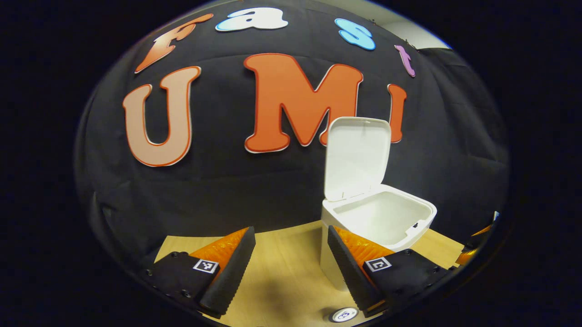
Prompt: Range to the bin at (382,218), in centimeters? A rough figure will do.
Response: I'd say 33 centimeters.

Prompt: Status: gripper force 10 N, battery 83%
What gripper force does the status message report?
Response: 10 N

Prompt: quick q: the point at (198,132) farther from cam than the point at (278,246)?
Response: no

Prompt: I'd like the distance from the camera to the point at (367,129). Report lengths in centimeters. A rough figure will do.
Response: The camera is 28 centimeters from the point at (367,129).

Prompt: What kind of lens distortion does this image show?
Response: It has a strong fisheye look, with a rounded view and dark corners.

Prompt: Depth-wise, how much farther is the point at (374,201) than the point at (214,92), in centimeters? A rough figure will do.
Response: Just about 5 centimeters.

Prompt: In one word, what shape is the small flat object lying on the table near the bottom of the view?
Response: Round

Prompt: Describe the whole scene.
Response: A two-fingered gripper with orange and black fingers reaches over a light wooden table, where a white bin stands with its lid open. Behind it hangs a black cloth decorated with large colourful letters spelling "Fast UMI".

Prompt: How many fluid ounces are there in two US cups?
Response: 16 fluid ounces

